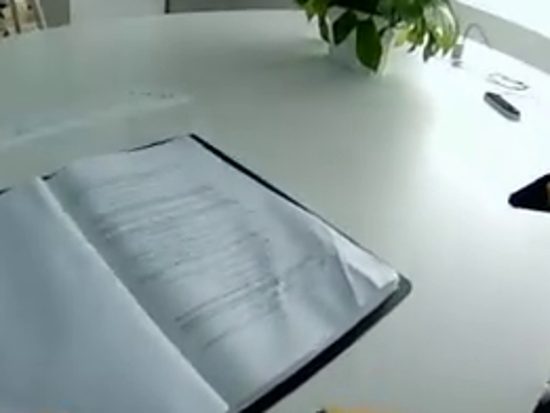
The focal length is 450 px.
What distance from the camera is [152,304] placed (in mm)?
290

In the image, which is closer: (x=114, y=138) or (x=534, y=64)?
(x=114, y=138)

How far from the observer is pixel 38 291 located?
0.282 metres

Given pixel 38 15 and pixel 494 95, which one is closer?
pixel 494 95

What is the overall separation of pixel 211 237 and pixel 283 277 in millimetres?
70

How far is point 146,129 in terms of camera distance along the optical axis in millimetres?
529

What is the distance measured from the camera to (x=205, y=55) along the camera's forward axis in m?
0.841

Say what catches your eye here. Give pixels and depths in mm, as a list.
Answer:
- folder (127,289): 297 mm

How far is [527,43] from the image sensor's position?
74.93 inches

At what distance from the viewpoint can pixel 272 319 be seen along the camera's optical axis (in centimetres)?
30.0

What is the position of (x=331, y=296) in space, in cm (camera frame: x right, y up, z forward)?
(4.3, -6.6, 32.5)

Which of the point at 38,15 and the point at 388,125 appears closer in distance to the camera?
the point at 388,125

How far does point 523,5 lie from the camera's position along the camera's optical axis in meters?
1.880

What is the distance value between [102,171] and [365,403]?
1.048 feet

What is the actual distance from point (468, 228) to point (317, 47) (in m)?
0.697

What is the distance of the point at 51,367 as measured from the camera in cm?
23.5

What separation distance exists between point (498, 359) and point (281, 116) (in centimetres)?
43.1

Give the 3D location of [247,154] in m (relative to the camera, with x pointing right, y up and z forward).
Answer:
(-0.031, 0.060, 0.512)
